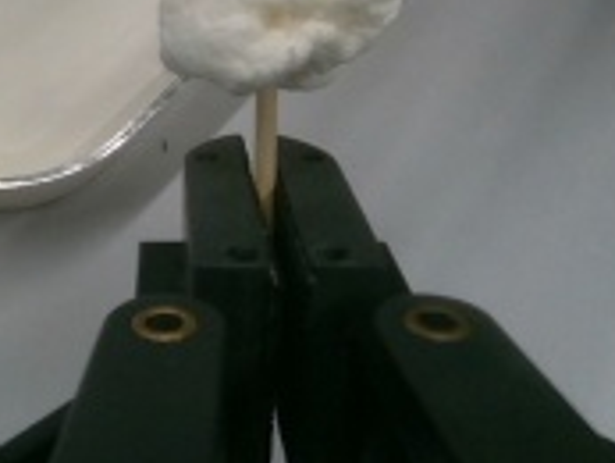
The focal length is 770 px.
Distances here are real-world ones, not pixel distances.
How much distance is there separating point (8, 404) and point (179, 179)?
0.053 meters

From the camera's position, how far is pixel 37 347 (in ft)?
0.412

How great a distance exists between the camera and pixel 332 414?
8.0 cm

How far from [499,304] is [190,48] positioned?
92mm

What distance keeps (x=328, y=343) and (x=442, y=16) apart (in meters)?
0.132

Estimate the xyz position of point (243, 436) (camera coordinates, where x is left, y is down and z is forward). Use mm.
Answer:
(7, 21, 80)

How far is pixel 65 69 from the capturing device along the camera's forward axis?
0.153 metres

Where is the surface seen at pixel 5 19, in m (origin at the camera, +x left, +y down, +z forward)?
(0.065, -0.046, 0.156)

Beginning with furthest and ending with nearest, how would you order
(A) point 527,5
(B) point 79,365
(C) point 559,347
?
1. (A) point 527,5
2. (C) point 559,347
3. (B) point 79,365

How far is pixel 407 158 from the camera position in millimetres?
165

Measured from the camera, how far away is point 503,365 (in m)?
0.069

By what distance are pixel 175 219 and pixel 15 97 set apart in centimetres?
4.1

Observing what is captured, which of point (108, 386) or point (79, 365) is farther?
point (79, 365)

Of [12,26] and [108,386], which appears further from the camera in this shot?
[12,26]

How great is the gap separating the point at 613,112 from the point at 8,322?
0.454 ft

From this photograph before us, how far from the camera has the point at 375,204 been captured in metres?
0.157

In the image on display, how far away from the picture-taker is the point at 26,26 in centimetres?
15.7

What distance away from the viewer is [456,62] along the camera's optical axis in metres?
0.183

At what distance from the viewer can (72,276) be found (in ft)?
0.438

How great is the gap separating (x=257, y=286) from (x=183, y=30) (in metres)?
0.028

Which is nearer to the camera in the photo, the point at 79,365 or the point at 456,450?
the point at 456,450

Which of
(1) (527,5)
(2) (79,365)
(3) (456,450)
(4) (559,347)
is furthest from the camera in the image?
(1) (527,5)

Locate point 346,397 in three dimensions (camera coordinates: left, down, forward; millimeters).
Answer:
(-3, 16, 79)
